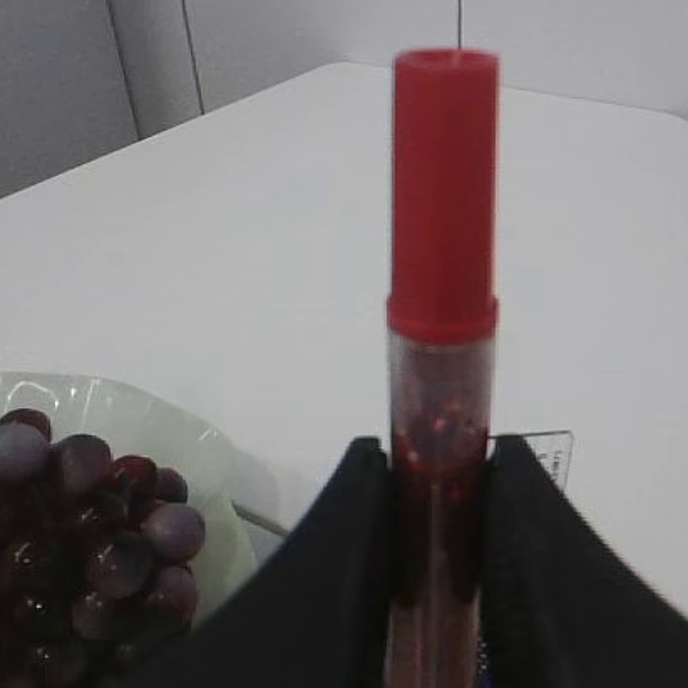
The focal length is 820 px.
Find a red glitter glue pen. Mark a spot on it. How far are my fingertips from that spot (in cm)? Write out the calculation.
Where the fingertips would meet: pixel (432, 460), depth ≈ 12.1 cm
Red glitter glue pen: pixel (442, 303), depth ≈ 9.3 cm
Ahead = object depth − fingertip depth = 9.3 − 12.1 = -2.8 cm
Right of the fingertips ≈ 0.1 cm
Down from the fingertips ≈ -2.4 cm
Distance = √(ahead² + right² + down²) = √((-2.8)² + 0.1² + (-2.4)²) = 3.7 cm
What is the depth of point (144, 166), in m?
0.711
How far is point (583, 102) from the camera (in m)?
0.817
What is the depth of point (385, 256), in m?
0.562
